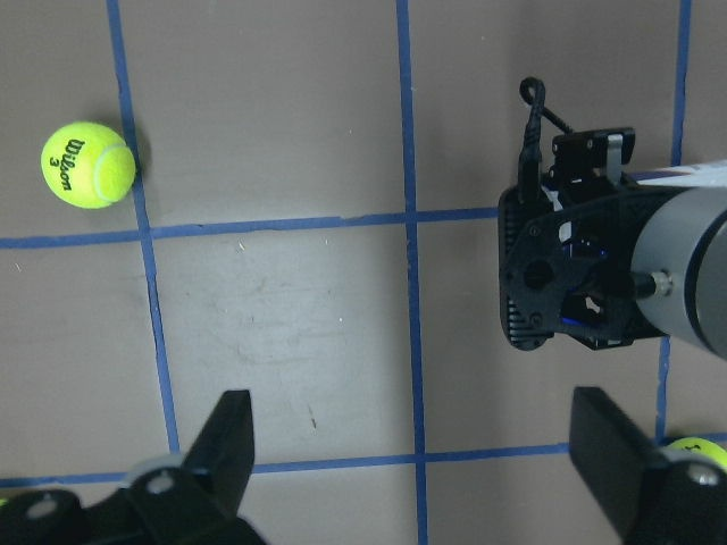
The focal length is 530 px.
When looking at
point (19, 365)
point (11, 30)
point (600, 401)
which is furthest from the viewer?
point (19, 365)

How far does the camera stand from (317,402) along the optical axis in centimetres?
51.2

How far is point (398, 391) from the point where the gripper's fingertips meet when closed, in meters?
0.361

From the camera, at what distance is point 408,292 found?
0.492m

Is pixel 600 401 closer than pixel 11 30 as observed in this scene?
Yes

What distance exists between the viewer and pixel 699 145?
18.60 inches

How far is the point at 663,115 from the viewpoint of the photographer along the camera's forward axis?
466 mm

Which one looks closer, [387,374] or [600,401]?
[600,401]

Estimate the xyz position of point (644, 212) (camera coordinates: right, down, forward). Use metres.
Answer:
(0.125, -0.026, 0.243)

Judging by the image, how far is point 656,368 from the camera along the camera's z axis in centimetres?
51.4

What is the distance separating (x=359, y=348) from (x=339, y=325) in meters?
0.030

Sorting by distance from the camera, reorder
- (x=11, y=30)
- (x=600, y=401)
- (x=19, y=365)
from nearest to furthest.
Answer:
(x=600, y=401), (x=11, y=30), (x=19, y=365)

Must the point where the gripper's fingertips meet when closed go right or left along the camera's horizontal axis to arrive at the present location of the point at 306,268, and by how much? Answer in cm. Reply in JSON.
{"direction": "left", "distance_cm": 7.2}

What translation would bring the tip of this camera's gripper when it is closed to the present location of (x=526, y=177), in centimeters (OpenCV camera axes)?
(7.7, -9.2, 14.6)

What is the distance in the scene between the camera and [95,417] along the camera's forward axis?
508 mm

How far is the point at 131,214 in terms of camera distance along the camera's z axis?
0.470m

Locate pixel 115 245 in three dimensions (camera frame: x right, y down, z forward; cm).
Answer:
(-23.1, -2.2, 47.5)

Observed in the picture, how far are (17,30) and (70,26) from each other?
44 mm

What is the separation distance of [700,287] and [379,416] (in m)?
0.365

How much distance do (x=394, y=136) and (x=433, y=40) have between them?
85 millimetres

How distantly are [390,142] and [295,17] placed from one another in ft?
0.421

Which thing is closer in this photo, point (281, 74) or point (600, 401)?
point (600, 401)

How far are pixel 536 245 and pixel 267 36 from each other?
1.010ft

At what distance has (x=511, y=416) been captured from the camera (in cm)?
52.1

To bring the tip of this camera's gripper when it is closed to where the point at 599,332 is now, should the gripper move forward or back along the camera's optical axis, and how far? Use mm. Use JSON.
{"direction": "forward", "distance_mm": 95}

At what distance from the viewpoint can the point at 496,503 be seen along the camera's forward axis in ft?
1.770

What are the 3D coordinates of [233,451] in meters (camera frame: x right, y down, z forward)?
(-0.033, 0.043, 0.125)
